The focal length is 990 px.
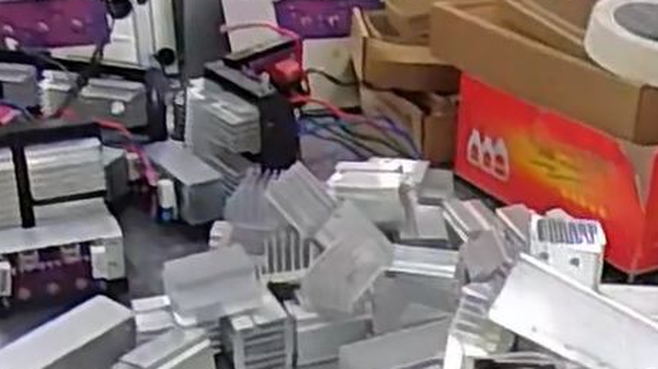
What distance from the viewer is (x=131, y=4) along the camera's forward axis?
1070mm

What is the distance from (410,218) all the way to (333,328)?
150 mm

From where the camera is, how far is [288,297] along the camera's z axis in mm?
686

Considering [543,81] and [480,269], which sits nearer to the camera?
[480,269]

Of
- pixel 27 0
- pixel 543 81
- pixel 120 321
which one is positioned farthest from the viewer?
pixel 27 0

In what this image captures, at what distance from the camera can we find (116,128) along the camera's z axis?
0.869 metres

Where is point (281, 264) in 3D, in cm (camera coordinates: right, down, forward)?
(-3.4, 5.8, 71.7)

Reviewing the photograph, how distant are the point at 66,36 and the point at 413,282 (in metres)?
0.535

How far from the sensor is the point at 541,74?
2.722 feet

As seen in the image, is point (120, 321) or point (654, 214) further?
point (654, 214)

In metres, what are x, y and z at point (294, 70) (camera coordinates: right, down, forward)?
(-0.034, -0.110, 0.956)

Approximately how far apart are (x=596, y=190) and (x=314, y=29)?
1.505 ft

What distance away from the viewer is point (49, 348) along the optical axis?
630 mm

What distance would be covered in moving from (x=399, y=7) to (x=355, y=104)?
0.370 feet

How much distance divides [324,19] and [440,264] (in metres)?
0.495

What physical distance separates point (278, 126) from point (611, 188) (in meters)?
0.300

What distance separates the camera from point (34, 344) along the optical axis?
24.98 inches

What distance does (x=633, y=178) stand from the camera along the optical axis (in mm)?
749

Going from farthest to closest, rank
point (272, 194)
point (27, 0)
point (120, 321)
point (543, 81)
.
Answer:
point (27, 0) > point (543, 81) > point (272, 194) > point (120, 321)

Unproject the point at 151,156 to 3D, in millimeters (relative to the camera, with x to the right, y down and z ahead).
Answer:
(-157, -25, 878)

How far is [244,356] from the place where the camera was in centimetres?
66.6

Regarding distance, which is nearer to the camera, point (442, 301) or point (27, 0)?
point (442, 301)

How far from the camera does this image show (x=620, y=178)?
2.501ft
